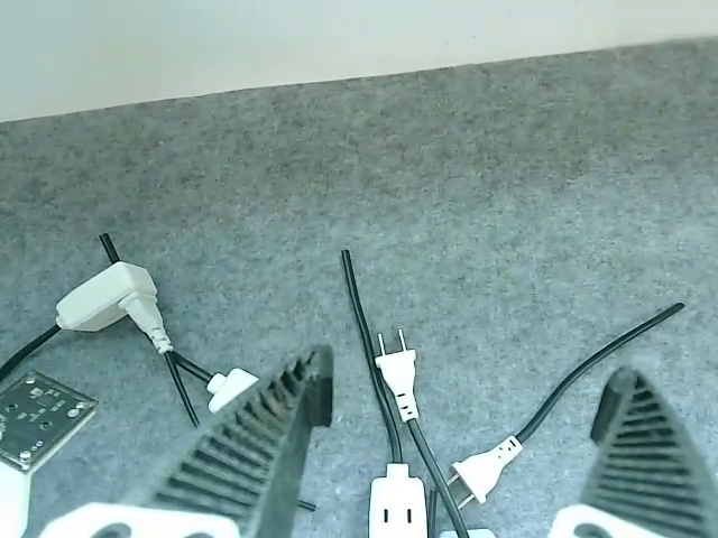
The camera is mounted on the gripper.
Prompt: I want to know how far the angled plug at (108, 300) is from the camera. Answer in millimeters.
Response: 300 mm.

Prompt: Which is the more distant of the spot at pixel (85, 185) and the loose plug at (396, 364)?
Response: The spot at pixel (85, 185).

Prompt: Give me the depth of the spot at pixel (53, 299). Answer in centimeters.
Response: 33.6 cm.

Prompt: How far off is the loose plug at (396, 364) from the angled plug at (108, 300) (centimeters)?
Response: 17.4 cm.

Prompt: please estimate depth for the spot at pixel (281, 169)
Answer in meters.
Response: 0.354 m.

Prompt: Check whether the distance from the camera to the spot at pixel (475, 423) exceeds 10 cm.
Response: Yes.

